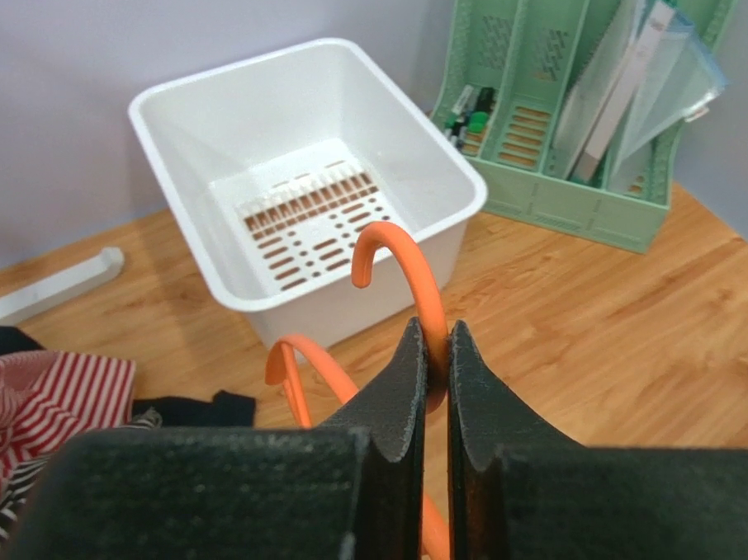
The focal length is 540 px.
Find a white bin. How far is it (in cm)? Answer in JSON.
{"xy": [298, 152], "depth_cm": 76.2}
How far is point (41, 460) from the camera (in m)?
0.395
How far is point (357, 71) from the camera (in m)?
0.677
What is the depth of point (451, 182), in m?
0.584
